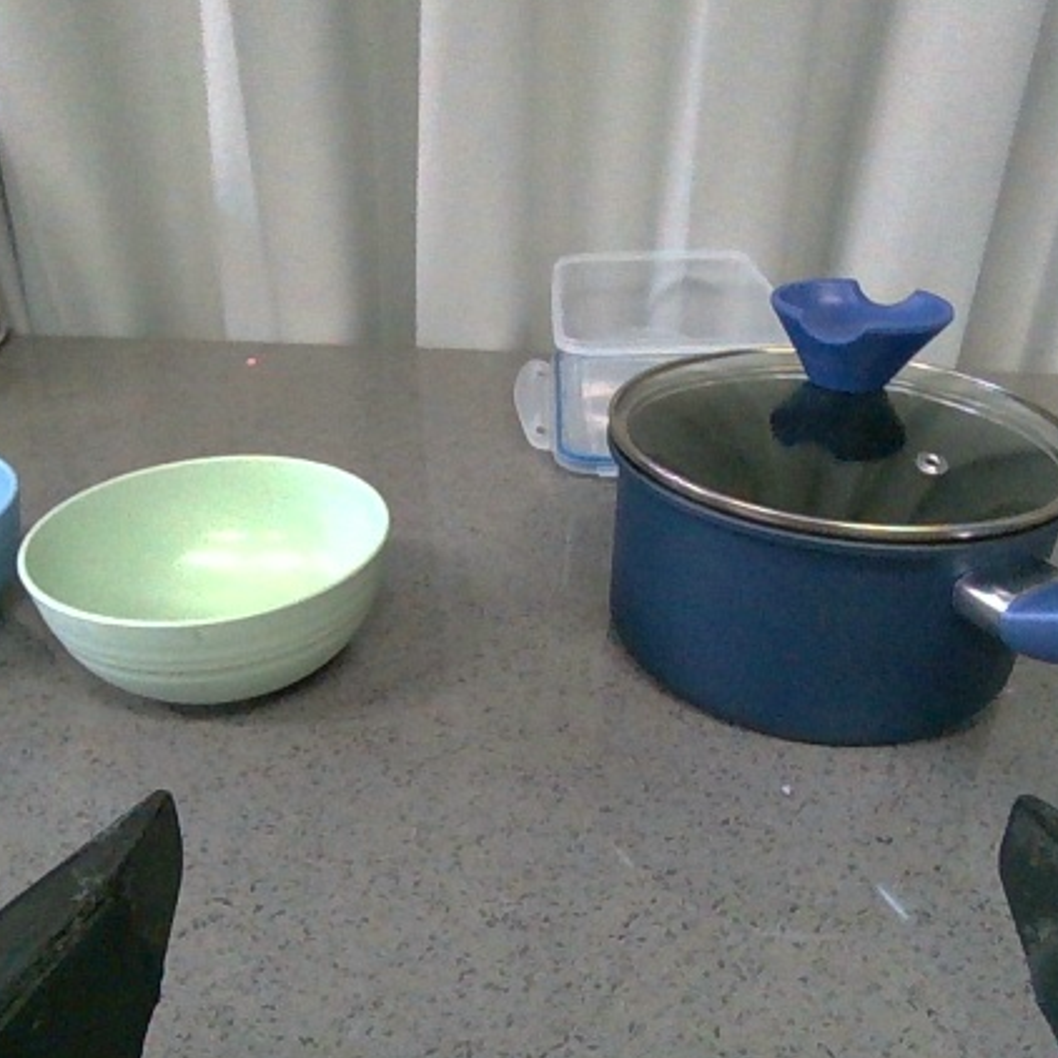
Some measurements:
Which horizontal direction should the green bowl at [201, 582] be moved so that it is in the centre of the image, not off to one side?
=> right
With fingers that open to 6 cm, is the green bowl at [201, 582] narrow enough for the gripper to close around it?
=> no
